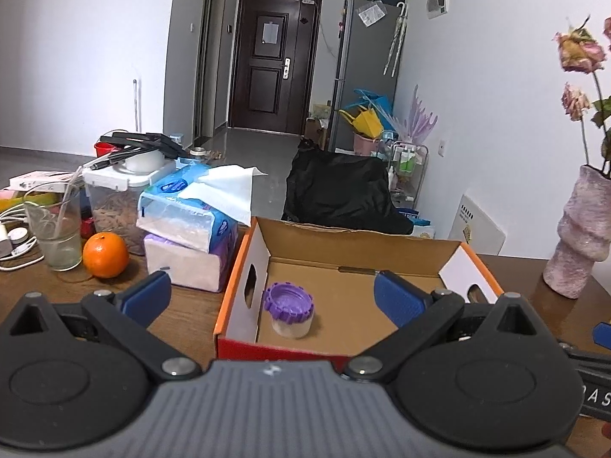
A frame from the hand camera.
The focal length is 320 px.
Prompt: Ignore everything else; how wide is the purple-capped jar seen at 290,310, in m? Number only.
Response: 0.055

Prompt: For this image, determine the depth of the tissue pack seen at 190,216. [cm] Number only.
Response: 35.6

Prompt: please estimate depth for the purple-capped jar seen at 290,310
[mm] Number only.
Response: 322

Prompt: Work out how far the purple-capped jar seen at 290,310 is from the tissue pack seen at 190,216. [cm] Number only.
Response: 15.3

